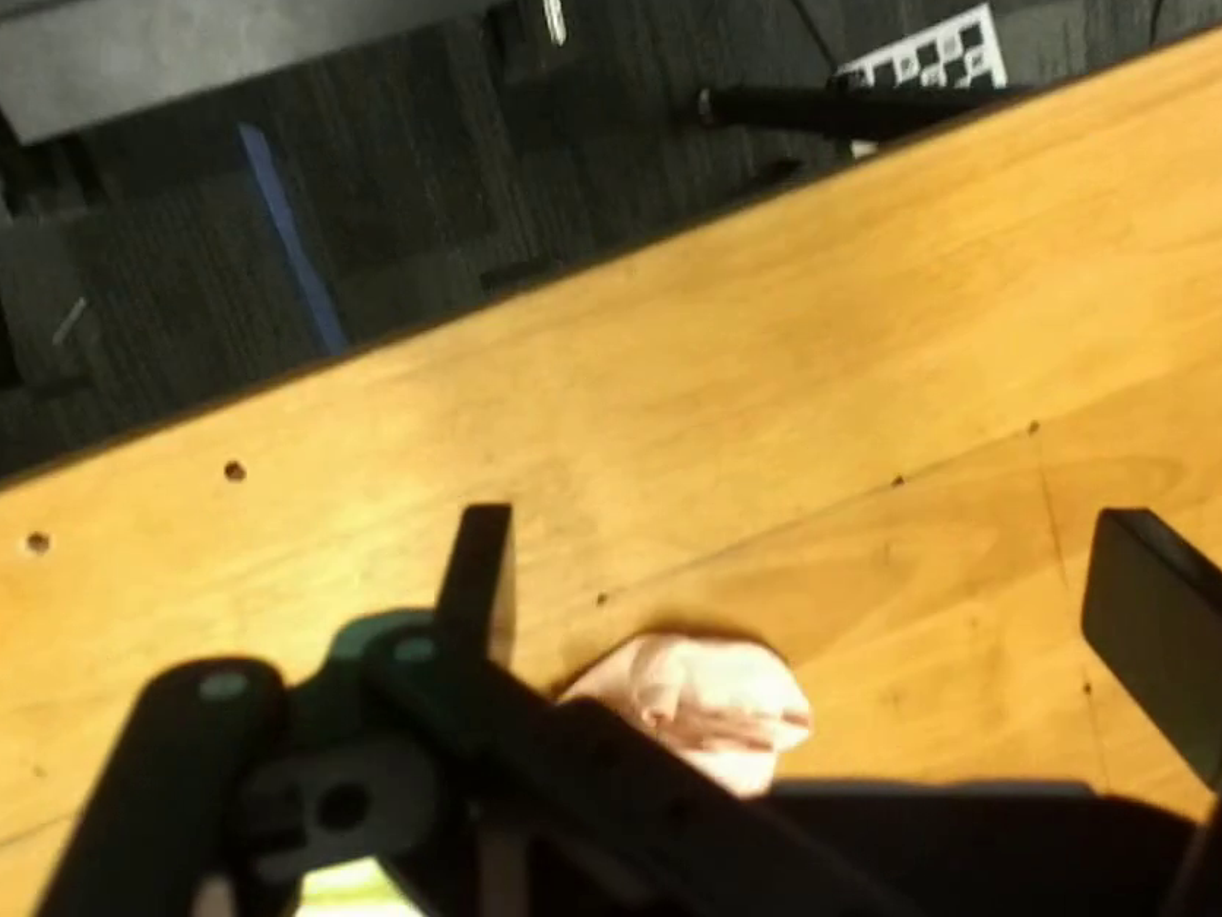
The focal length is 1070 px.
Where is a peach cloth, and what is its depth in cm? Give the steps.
Position in the image: (705, 692)
Endpoints: (617, 648), (796, 745)
Size in pixels = √((796 − 617)² + (745 − 648)²) = 204 px
True size ≈ 9.3 cm
Distance from the camera = focal length × true size ÷ size in pixels = 1070 × 9.3 ÷ 204 = 48.8 cm
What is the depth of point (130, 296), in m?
1.371
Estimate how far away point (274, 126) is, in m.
1.354
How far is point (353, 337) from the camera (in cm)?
145.1
